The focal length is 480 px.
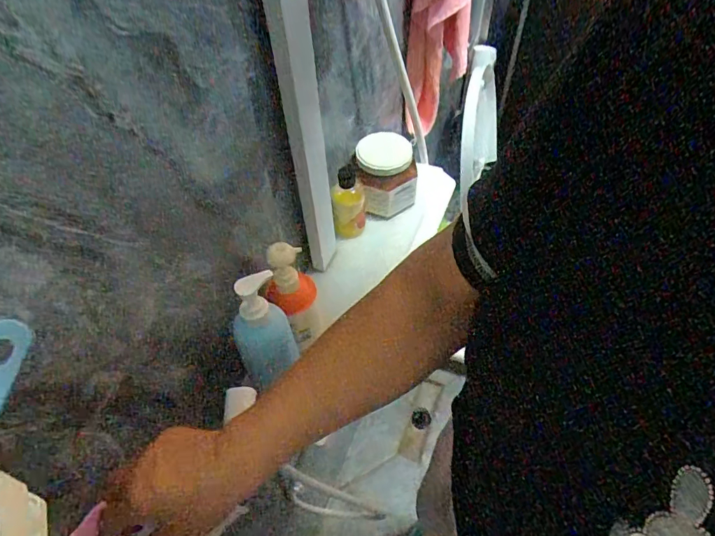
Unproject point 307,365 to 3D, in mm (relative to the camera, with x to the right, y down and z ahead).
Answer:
(-47, 90, 443)

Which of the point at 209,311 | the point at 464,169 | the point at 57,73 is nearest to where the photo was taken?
the point at 57,73

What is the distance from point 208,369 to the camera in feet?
1.69

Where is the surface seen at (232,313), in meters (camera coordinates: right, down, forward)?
(-0.133, 0.049, 0.511)

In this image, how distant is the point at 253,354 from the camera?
535 mm

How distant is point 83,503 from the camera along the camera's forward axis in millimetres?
415

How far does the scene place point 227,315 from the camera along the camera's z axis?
20.01 inches

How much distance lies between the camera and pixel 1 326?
24.8 centimetres

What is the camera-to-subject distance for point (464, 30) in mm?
1017

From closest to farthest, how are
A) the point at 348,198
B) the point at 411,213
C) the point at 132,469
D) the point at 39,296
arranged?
the point at 39,296
the point at 132,469
the point at 348,198
the point at 411,213

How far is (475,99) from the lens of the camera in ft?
5.33

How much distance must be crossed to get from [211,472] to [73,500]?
0.12m

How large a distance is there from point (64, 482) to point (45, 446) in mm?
39

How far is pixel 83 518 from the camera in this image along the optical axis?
0.42 m

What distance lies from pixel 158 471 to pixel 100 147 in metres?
0.28

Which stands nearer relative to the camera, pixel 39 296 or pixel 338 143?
pixel 39 296

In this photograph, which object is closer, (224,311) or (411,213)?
(224,311)

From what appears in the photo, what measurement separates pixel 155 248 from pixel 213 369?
15.2 centimetres

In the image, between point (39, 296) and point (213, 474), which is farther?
point (213, 474)

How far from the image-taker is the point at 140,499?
1.387ft

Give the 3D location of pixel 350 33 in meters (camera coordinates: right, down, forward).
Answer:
(-0.010, -0.352, 0.720)

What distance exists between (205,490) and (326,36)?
53.0 cm

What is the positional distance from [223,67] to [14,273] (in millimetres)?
260
